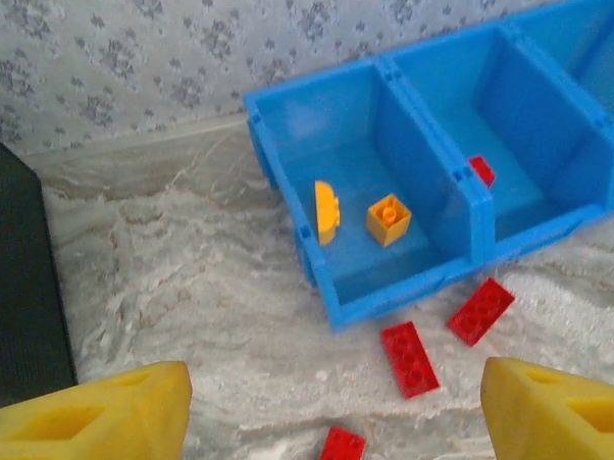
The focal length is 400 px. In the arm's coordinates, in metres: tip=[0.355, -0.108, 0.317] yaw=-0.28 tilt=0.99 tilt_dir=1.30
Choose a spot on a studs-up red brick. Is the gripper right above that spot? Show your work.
Studs-up red brick: at (471, 321)
Where the gripper would land: (341, 445)
Gap right in the picture: about 0.126 m
Gap up in the picture: about 0.105 m
Picture right, in the arm's axes = (cos(yaw), sin(yaw)) = (cos(-0.28), sin(-0.28)) = (0.961, -0.276)
Picture up, in the arm's axes = (-sin(yaw), cos(yaw)) = (0.276, 0.961)
Move = gap right * picture right + gap up * picture up = 0.126 * (0.961, -0.276) + 0.105 * (0.276, 0.961) = (0.150, 0.066) m
Target = tip + move = (0.355, -0.108) + (0.150, 0.066) = (0.505, -0.042) m
Length of the move = sqrt(0.150^2 + 0.066^2) = 0.164 m
Lined up (within 0.02 m)? 0.164 >= 0.02, so no
